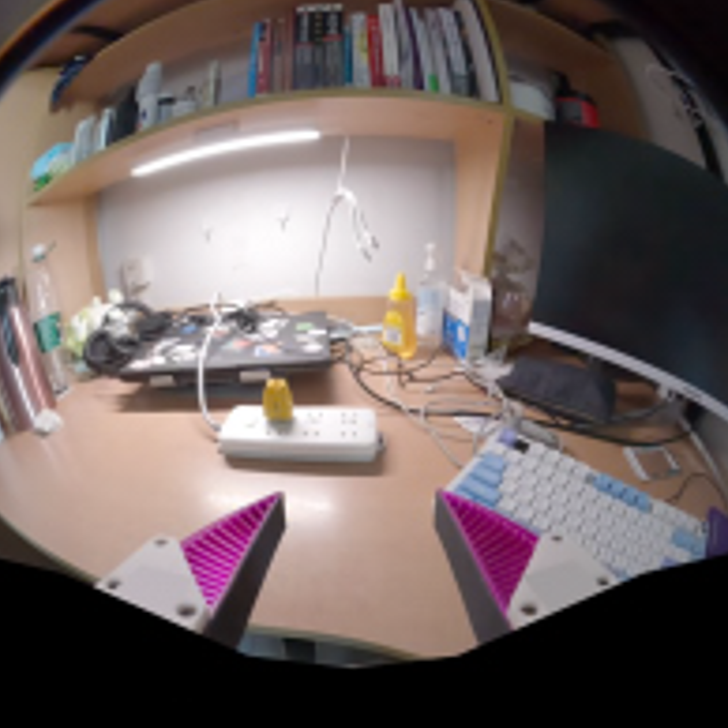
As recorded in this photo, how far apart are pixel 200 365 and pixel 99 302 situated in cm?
46.6

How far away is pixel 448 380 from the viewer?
0.520 meters

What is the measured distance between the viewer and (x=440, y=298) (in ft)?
2.035

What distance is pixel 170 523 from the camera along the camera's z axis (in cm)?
24.9

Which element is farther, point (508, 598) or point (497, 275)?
point (497, 275)

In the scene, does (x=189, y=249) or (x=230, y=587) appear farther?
(x=189, y=249)

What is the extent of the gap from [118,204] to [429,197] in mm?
909

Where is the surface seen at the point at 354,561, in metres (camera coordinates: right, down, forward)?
(-0.007, 0.161, 0.234)

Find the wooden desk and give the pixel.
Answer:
(290, 508)

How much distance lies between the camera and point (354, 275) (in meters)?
0.858

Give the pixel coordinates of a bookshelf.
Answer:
(309, 58)

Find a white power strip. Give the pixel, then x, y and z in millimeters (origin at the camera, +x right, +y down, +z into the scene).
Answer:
(302, 433), at (-67, 75, 349)

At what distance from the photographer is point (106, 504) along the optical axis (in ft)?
0.816

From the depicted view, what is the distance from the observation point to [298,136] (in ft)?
1.486

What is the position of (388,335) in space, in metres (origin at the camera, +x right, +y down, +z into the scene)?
(0.044, -0.051, 0.589)

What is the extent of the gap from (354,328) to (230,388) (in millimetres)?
303

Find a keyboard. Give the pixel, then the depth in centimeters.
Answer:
(572, 500), 23.5 centimeters

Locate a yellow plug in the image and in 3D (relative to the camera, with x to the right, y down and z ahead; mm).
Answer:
[279, 399], at (-93, 39, 354)

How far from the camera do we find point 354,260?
2.757 feet

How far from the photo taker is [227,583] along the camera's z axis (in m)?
0.073

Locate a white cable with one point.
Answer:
[347, 197]

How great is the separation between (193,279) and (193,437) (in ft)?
2.011

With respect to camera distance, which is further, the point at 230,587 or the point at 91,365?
the point at 91,365
